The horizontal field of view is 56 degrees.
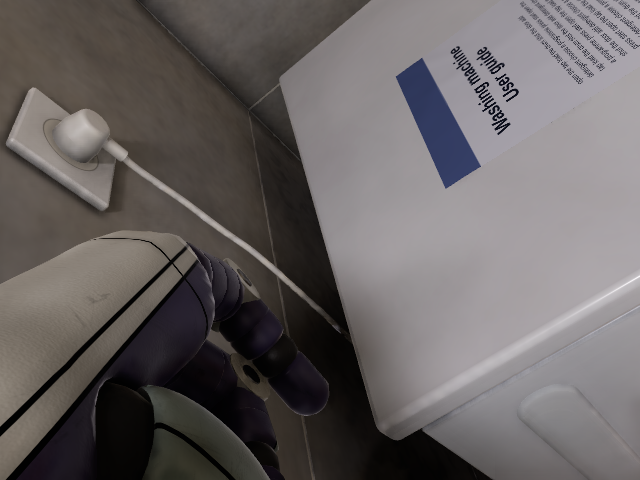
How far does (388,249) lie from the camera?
53.5 centimetres

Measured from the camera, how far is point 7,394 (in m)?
0.065

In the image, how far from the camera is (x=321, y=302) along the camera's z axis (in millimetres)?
737

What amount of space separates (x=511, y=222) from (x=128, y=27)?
21.35 inches

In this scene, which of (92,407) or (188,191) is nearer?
(92,407)

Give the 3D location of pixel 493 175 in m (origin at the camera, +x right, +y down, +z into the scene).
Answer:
(0.146, -0.054, 0.505)

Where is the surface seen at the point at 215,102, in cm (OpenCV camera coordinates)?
(-14.9, -19.6, 85.8)

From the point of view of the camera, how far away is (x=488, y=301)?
0.438 meters

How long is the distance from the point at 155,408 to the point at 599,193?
417 millimetres

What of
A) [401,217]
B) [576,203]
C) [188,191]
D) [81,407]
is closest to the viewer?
[81,407]

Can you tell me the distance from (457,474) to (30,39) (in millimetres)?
690

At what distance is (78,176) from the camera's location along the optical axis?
0.453 m

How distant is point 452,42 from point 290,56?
342 mm

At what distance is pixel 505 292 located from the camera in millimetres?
433

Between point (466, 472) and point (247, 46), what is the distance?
68.5cm

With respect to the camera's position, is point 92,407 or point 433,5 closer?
point 92,407

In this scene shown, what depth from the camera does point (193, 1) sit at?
852mm

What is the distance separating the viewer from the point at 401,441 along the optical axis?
0.687 meters

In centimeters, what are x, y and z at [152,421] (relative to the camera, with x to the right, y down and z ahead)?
(-2.3, 2.5, 8.2)

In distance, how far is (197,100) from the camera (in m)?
0.800

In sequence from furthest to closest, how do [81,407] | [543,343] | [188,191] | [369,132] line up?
[369,132], [188,191], [543,343], [81,407]

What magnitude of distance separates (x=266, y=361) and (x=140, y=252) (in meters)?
0.073

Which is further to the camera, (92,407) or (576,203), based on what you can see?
(576,203)
